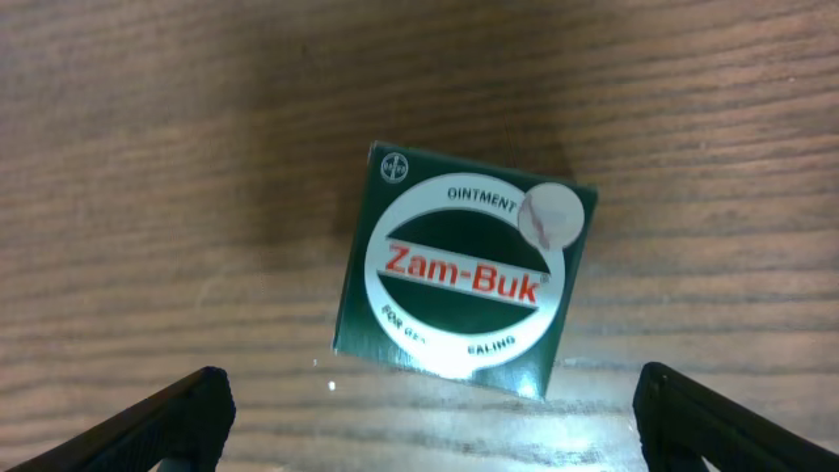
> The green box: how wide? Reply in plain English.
Around 0.062 m, I'd say.
